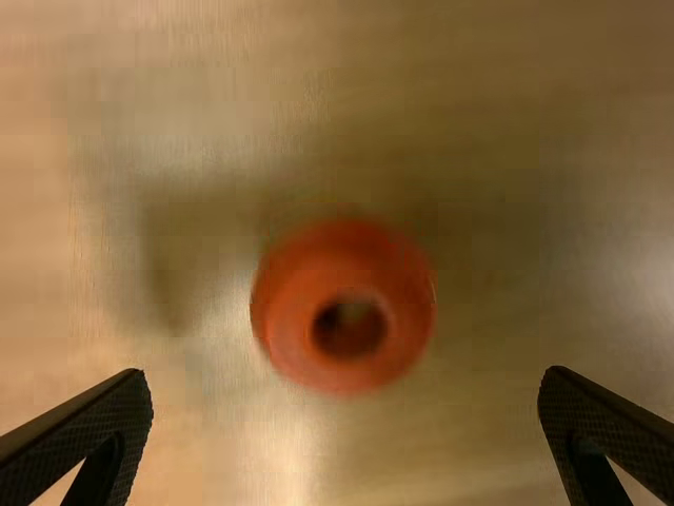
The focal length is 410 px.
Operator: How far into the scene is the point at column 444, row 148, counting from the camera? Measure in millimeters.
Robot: That's 95 millimeters.
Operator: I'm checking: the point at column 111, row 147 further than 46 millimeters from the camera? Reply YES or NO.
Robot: YES
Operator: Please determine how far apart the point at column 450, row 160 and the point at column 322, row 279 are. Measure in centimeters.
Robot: Roughly 4.2 centimeters in a straight line.
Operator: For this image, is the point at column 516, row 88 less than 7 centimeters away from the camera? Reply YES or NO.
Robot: NO
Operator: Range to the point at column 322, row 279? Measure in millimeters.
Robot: Around 85 millimeters.
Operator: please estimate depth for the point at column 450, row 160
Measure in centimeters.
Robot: Roughly 9.6 centimeters from the viewpoint.
